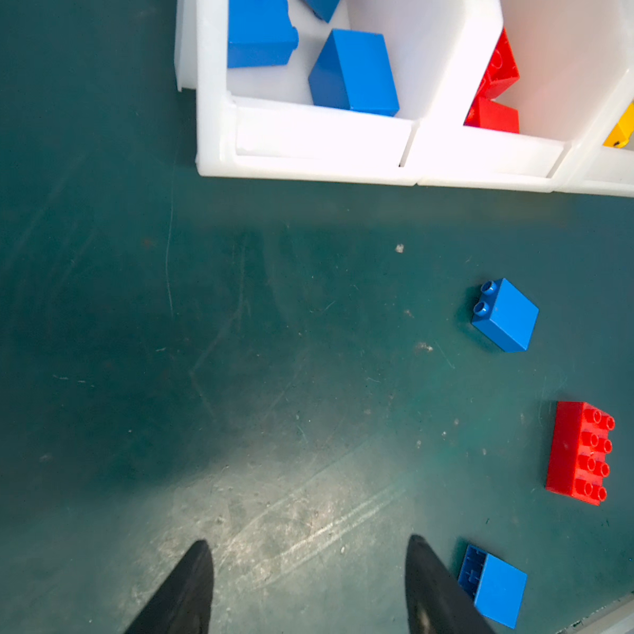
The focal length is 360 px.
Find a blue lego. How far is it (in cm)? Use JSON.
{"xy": [351, 75], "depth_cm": 17.7}
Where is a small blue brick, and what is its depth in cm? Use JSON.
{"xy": [491, 579], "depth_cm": 21.8}
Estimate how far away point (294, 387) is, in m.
0.192
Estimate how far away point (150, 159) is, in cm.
17.1
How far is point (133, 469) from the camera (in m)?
0.160
